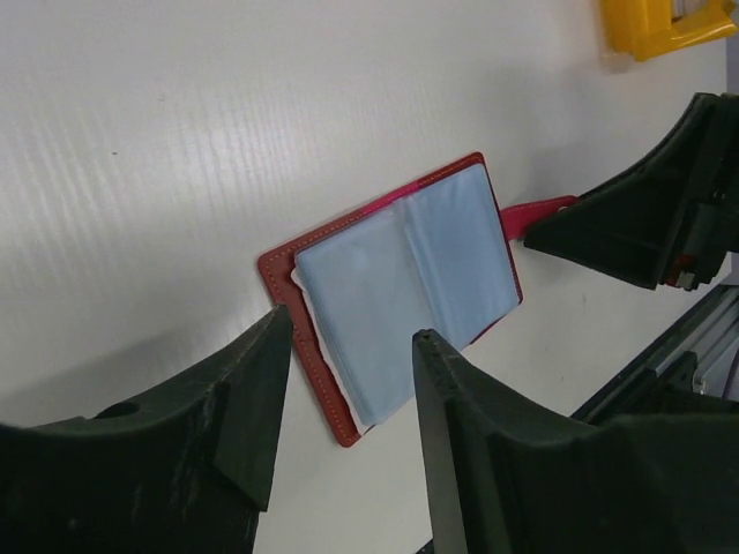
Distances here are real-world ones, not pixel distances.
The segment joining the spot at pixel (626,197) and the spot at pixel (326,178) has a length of 16.8 centimetres.
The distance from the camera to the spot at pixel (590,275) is 37.0 centimetres.
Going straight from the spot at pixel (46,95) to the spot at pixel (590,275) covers 36.7 centimetres.
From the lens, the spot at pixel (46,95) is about 14.6 centimetres away.
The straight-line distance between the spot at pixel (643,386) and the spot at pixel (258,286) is 41.6 centimetres.
